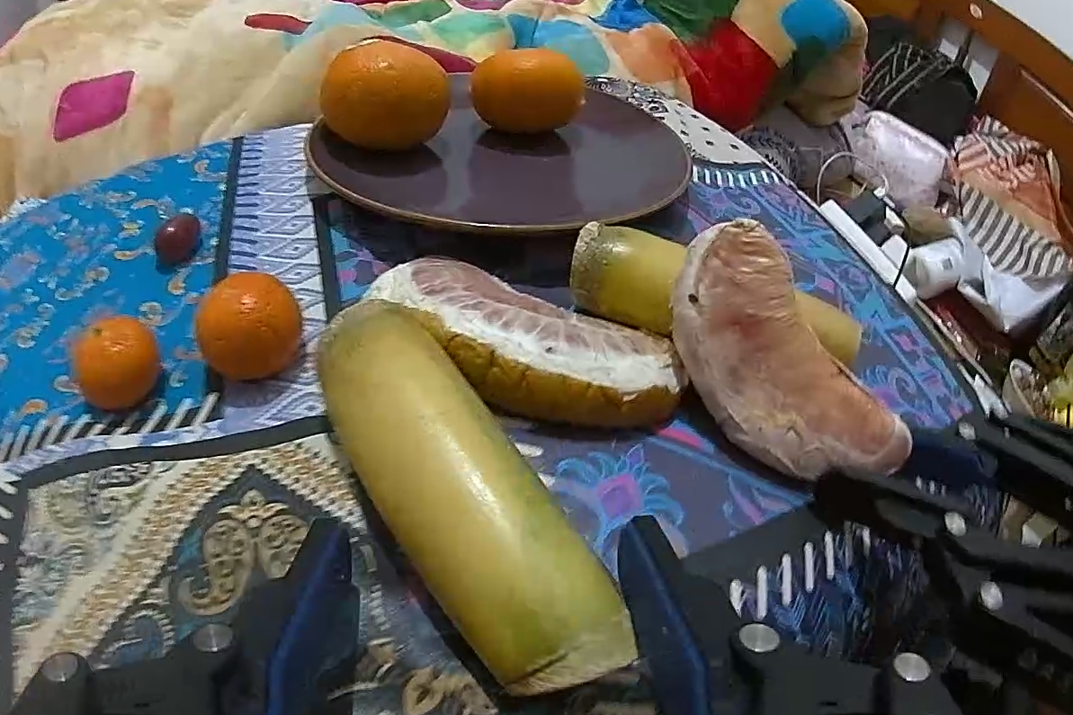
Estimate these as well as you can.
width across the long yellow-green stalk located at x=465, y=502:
1.4 inches
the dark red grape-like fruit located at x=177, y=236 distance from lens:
8.2 inches
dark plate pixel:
x=501, y=178
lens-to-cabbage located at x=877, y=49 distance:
no cabbage in view
